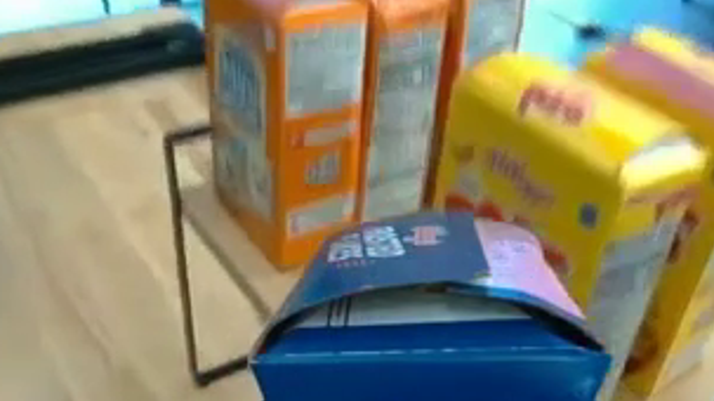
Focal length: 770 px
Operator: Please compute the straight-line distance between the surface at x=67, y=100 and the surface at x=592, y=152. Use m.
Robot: 0.70 meters
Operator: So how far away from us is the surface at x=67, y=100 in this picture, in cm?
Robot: 81 centimeters
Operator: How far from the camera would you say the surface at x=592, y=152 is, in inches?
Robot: 9 inches
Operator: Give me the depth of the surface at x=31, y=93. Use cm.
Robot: 80 centimeters
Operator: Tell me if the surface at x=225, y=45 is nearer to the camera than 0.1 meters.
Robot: no
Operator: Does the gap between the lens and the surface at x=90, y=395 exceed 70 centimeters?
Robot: no
